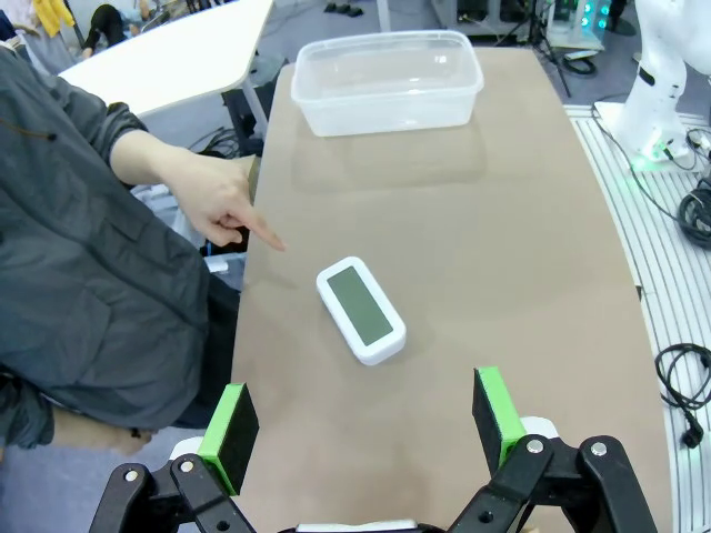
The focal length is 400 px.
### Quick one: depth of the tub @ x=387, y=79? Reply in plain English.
Roughly 77.0 cm.

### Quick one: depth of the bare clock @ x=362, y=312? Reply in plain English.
Roughly 50.2 cm.

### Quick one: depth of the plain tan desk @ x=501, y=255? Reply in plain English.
Roughly 56.5 cm.

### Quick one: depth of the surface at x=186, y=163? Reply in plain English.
Roughly 46.1 cm.

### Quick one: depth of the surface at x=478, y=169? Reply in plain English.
Roughly 64.3 cm.

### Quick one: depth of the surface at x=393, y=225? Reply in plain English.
Roughly 61.1 cm.

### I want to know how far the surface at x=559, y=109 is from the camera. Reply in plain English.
Approximately 69.1 cm.

